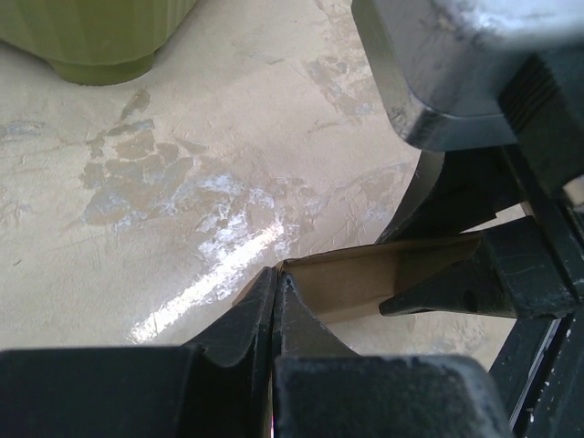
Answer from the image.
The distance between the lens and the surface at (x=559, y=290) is 8.0 cm.
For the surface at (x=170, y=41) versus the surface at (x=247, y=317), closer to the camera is the surface at (x=247, y=317).
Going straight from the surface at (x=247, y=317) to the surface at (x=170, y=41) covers 28.9 cm.
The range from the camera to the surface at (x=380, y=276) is 16.8 cm.
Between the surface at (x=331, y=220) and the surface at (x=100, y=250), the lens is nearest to the surface at (x=100, y=250).
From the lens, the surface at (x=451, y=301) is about 13.2 cm away.
